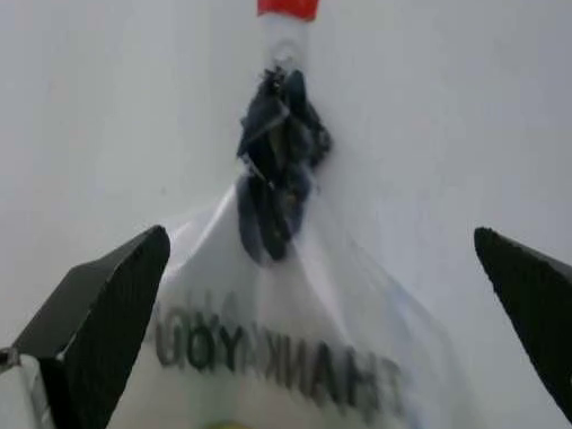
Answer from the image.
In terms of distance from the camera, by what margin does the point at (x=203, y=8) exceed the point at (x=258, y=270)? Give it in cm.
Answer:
4.9 cm.
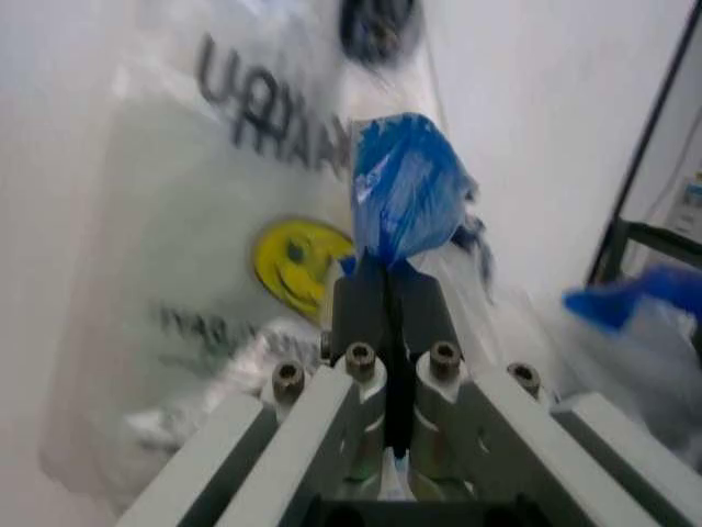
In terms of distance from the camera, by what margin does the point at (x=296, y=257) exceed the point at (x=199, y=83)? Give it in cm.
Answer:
6.7 cm.
